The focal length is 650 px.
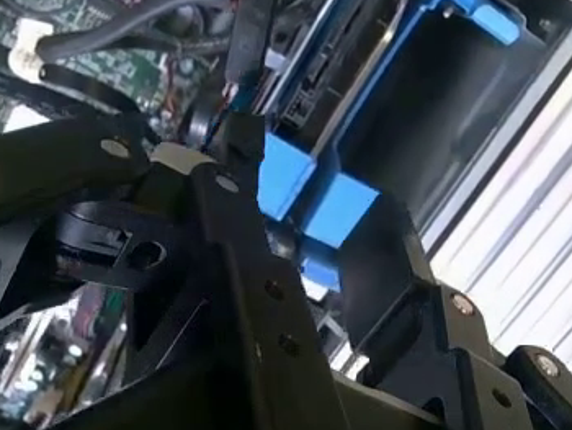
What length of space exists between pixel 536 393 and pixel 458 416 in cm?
2.7

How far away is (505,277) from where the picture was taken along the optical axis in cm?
41.8

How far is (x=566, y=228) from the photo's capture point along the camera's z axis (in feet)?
1.328

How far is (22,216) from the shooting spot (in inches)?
3.30

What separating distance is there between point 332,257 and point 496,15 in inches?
3.88

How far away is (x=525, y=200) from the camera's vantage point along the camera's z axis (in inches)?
15.63

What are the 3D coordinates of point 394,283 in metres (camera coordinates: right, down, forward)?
(0.022, 0.014, 0.130)

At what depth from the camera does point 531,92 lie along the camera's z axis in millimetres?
204

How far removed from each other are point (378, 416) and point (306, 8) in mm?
181

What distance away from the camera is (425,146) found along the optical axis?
269 mm

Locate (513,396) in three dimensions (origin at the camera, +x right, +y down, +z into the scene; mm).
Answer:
(34, 27, 95)

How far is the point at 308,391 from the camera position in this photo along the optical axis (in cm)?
7.5

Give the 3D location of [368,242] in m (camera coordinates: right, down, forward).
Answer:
(0.019, 0.006, 0.150)

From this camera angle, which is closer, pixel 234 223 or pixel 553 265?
pixel 234 223

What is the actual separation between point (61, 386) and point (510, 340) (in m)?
0.297

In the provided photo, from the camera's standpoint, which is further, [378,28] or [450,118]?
[450,118]

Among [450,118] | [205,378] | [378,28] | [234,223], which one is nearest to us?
[205,378]

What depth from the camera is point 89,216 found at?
0.097 metres

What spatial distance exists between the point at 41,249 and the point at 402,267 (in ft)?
0.227

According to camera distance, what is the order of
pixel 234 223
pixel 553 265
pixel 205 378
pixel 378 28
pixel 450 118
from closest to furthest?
pixel 205 378 → pixel 234 223 → pixel 378 28 → pixel 450 118 → pixel 553 265

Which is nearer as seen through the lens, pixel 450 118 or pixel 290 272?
pixel 290 272

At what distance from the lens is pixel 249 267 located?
91 mm
